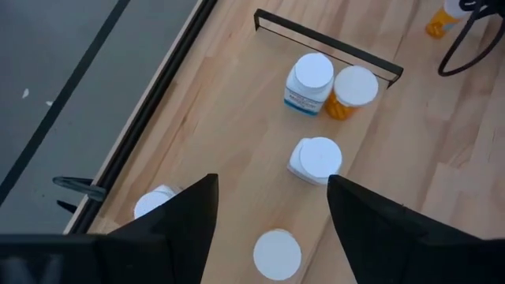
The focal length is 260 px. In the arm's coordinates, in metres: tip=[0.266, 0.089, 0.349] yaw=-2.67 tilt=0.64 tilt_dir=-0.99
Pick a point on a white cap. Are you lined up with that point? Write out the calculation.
White cap: at (357, 84)
Spot straight below the gripper: (277, 209)
Gap right in the image ≈ 0.087 m
Gap up in the image ≈ 0.125 m
Image right, in the arm's axes = (cos(yaw), sin(yaw)) = (cos(-2.67), sin(-2.67)) = (-0.891, -0.454)
Image up, in the arm's axes = (-sin(yaw), cos(yaw)) = (0.454, -0.891)
Move = gap right × image right + gap up × image up = 0.087 × (-0.891, -0.454) + 0.125 × (0.454, -0.891) = (-0.021, -0.151) m
New position = tip + move = (0.266, 0.089) + (-0.021, -0.151) = (0.245, -0.062) m
Length of the move = √((-0.021)² + (-0.151)²) = 0.152 m
Lined up (within 0.02 m)? 0.152 ≥ 0.02, so no
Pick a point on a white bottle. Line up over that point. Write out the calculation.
White bottle: at (309, 82)
Spot straight below the gripper: (277, 209)
Gap right in the image ≈ 0.035 m
Gap up in the image ≈ 0.119 m
Image right, in the arm's axes = (cos(yaw), sin(yaw)) = (cos(-2.67), sin(-2.67)) = (-0.891, -0.454)
Image up, in the arm's axes = (-sin(yaw), cos(yaw)) = (0.454, -0.891)
Move = gap right × image right + gap up × image up = 0.035 × (-0.891, -0.454) + 0.119 × (0.454, -0.891) = (0.023, -0.122) m
New position = tip + move = (0.266, 0.089) + (0.023, -0.122) = (0.289, -0.033) m
Length of the move = √(0.023² + (-0.122)²) = 0.124 m
Lined up before moving (within 0.02 m)? 0.124 ≥ 0.02, so no
